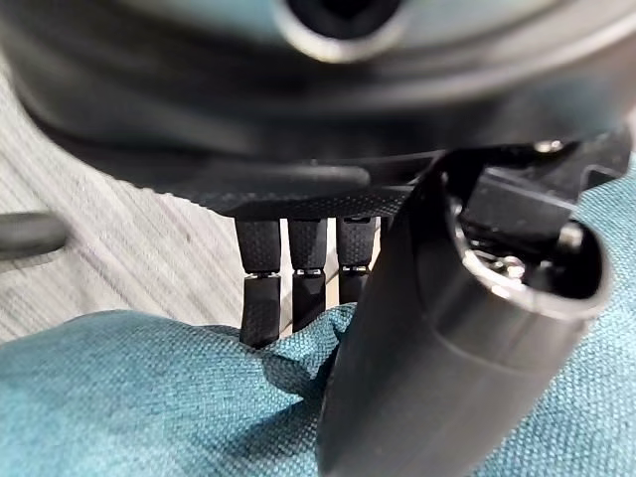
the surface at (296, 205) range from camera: 89 mm
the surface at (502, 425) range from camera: 66 mm
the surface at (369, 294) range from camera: 76 mm
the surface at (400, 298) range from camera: 65 mm
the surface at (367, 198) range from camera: 82 mm
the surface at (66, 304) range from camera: 517 mm
